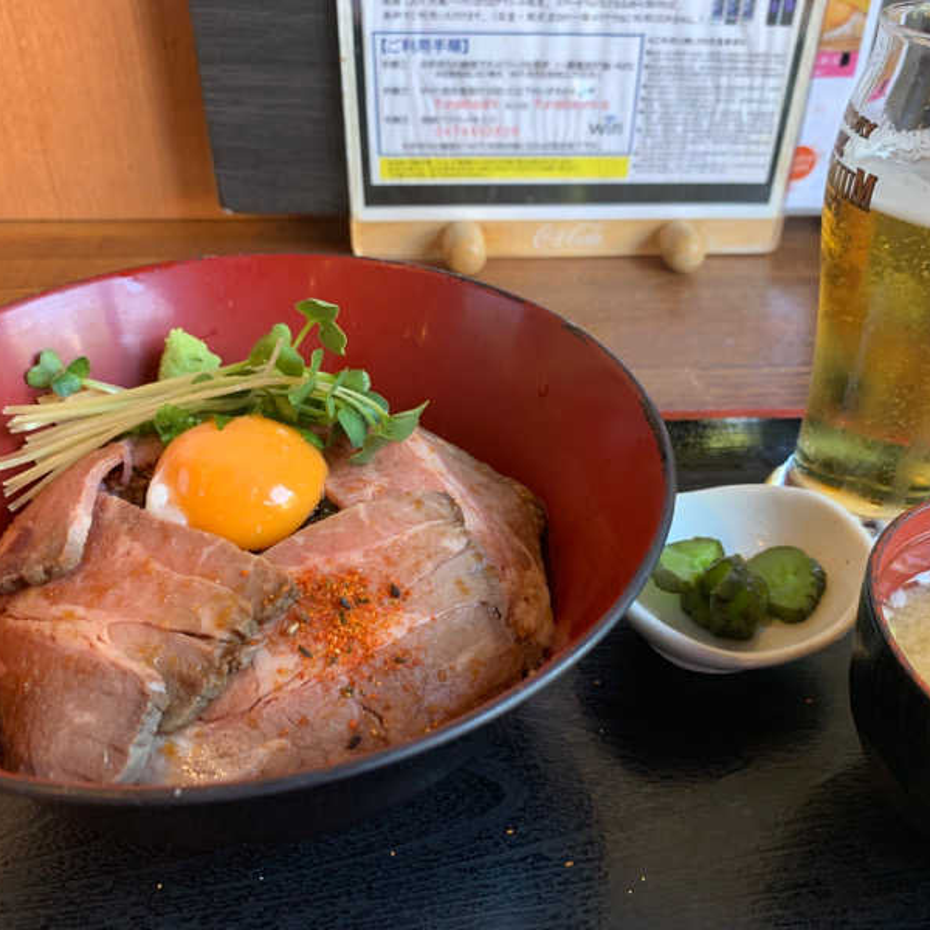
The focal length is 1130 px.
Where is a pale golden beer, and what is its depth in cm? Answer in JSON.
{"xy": [918, 316], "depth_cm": 33.1}
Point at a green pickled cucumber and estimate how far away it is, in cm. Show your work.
Location: (727, 600)
Edges: (681, 600), (766, 597)
Apparent span = sqrt((766 - 681)^2 + (600 - 597)^2) = 85 px
Real span ≈ 2.3 cm
Depth = focal length * real span / apparent span = 1130 * 2.3 / 85 = 30.6 cm
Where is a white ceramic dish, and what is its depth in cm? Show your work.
Location: (749, 538)
Edges: (647, 640), (854, 520)
Apparent span = sqrt((854 - 647)^2 + (640 - 520)^2) = 239 px
Real span ≈ 7.1 cm
Depth = focal length * real span / apparent span = 1130 * 7.1 / 239 = 33.6 cm
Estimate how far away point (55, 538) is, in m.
0.291
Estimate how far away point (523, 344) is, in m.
0.336
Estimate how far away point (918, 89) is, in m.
0.317
